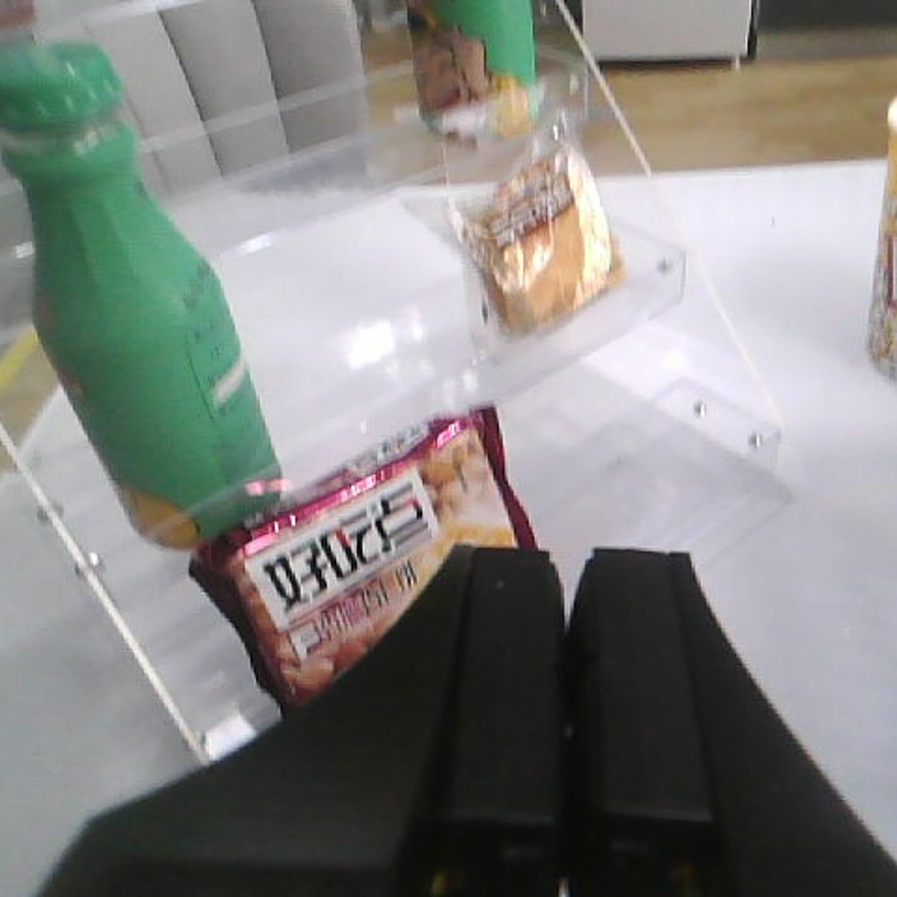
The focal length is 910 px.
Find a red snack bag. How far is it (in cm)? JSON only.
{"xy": [318, 574], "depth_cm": 37.4}
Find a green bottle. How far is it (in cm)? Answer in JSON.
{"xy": [131, 313], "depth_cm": 32.4}
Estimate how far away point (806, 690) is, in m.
0.444
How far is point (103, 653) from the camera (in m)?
0.479
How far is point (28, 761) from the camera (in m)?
0.432
